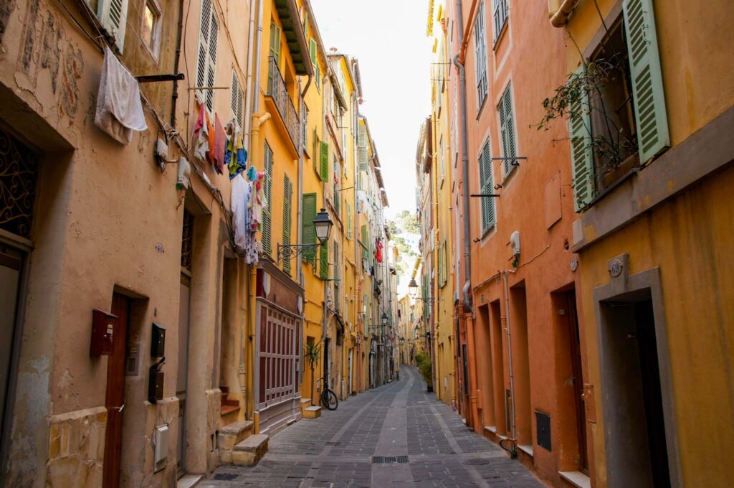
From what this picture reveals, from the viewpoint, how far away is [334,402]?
1834 centimetres

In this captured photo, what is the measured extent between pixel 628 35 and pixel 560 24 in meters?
1.89

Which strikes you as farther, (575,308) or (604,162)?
(575,308)

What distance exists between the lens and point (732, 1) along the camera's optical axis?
11.6 ft

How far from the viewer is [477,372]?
42.8ft

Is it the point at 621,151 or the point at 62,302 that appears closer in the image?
the point at 62,302

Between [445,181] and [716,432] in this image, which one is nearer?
[716,432]

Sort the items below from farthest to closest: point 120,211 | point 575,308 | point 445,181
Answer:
point 445,181 > point 575,308 > point 120,211

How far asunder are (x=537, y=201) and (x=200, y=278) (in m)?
4.72

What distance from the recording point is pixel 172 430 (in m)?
6.61

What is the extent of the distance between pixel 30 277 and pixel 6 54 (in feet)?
5.10

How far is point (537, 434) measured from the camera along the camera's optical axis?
811 cm

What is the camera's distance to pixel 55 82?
418 centimetres

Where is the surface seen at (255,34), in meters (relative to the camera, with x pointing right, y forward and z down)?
(-2.18, 11.75, -4.10)

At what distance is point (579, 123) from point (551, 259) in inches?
74.8

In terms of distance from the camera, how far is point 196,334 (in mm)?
8352

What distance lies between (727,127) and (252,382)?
8781mm

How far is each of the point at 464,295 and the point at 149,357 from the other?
891cm

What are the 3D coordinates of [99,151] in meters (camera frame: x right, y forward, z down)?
(-2.19, 4.92, -0.76)

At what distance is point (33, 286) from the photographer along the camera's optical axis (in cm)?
428

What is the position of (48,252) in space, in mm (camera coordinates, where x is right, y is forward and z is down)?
(-2298, 4332, 65)

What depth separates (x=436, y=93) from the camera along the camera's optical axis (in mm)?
22516

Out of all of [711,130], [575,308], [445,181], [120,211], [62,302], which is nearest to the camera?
[711,130]
